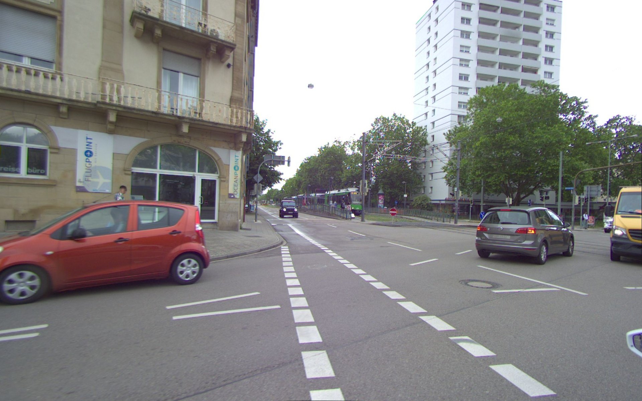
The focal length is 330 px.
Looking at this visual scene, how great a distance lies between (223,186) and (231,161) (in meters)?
1.21

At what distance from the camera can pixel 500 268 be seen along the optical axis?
25.6 ft

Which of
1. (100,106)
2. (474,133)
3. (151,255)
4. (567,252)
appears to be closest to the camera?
(151,255)

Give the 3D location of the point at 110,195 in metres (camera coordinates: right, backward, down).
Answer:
(-7.73, -11.96, -0.25)

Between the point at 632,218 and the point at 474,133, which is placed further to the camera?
the point at 474,133

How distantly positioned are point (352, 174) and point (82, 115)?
217 feet

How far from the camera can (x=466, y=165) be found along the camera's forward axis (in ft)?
191

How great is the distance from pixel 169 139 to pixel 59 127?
3.71 meters

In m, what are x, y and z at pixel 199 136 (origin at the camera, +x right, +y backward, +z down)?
(-5.58, -14.84, -2.86)

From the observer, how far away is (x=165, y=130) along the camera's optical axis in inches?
550

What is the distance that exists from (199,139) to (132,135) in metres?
2.63

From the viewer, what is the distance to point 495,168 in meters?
48.5

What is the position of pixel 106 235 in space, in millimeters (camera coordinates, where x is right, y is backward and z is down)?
(-3653, -5531, 523)

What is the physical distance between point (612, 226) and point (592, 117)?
48.5 m

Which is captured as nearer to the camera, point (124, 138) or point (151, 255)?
point (151, 255)

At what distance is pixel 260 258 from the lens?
28.7ft

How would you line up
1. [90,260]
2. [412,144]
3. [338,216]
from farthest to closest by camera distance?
[412,144] → [338,216] → [90,260]

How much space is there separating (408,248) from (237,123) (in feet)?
30.1

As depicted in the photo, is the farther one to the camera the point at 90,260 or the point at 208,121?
the point at 208,121

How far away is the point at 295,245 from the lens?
11275 mm

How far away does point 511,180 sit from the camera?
2584 inches

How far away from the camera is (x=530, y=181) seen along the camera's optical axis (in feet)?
215

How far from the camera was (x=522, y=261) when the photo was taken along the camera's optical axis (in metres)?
8.87
